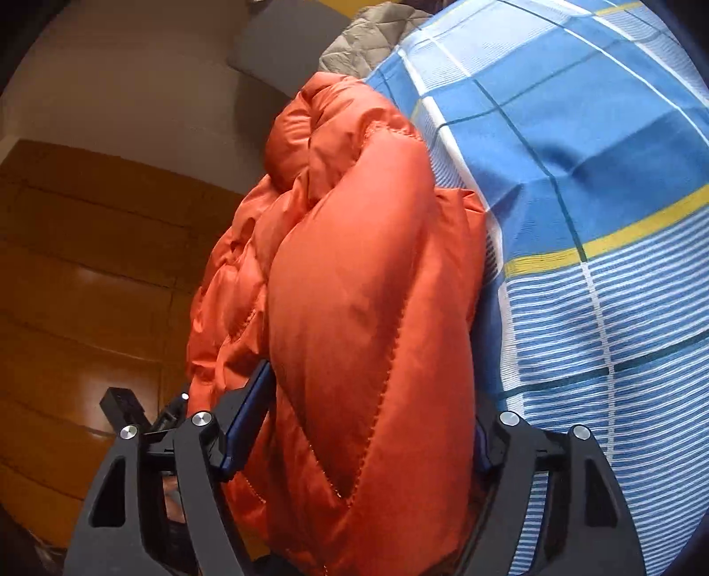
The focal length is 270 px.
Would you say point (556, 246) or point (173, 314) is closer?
point (556, 246)

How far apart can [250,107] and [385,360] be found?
143.6 cm

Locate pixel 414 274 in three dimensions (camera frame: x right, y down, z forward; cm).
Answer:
(1.7, -0.6, 7.4)

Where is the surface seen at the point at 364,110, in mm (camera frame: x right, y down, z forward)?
(5, -83, 102)

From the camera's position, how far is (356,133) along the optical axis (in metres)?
0.101

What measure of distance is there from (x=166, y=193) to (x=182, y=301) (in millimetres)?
664

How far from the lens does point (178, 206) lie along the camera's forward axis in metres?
1.259

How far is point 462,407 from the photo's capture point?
6.4 centimetres

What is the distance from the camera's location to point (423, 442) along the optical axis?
0.194 feet

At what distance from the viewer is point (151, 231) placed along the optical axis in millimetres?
1112

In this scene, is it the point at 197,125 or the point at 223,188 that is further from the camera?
the point at 223,188

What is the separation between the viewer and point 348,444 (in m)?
0.065

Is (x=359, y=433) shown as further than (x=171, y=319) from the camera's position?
No

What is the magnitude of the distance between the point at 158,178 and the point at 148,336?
938mm

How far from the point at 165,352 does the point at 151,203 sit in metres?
0.826

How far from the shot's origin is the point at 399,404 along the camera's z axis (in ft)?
0.205

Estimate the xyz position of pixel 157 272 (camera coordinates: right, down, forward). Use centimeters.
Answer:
(-95.4, -11.7, 108.5)

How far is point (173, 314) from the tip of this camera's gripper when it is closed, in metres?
1.295

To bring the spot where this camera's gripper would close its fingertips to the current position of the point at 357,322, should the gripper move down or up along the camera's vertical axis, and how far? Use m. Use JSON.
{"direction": "up", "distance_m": 0.030}

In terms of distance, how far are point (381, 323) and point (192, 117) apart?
157.0cm

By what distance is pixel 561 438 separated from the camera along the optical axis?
60 mm

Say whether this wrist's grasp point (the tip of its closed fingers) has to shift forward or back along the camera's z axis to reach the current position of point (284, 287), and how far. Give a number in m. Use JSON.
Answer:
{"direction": "back", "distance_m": 0.043}

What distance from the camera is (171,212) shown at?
1221mm

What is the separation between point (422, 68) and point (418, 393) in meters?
0.225

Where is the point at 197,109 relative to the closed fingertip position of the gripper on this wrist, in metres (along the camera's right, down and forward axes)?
(-0.784, -0.983, 0.841)

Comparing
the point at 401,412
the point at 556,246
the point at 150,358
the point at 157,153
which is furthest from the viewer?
the point at 157,153

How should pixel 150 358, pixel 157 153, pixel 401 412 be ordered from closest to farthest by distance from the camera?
1. pixel 401 412
2. pixel 150 358
3. pixel 157 153
